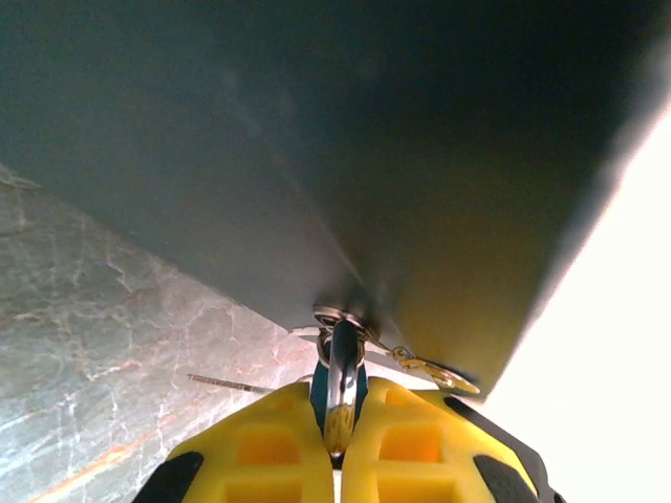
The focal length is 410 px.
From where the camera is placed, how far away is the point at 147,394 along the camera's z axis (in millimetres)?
127

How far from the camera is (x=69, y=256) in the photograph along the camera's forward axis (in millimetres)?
90

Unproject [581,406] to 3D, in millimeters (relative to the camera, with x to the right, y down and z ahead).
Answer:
(340, 208, 554)

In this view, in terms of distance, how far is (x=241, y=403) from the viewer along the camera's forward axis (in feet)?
0.590

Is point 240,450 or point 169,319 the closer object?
point 240,450

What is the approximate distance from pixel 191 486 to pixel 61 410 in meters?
0.069

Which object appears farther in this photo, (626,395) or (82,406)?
(626,395)

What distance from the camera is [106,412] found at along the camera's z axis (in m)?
0.115

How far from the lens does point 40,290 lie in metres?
0.087

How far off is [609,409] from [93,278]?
648 mm

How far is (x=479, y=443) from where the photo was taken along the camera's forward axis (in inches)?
2.57

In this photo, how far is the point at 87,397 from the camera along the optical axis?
10.8 centimetres

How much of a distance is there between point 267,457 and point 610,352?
0.628 metres

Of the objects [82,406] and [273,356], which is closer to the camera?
[82,406]

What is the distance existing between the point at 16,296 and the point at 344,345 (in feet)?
0.222

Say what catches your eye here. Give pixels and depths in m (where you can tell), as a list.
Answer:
- hasp [338,316]
- padlock [341,372]: 0.077 m

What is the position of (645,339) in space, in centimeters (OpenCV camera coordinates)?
(41.6, 11.4, 53.9)

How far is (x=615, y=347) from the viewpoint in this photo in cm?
55.0
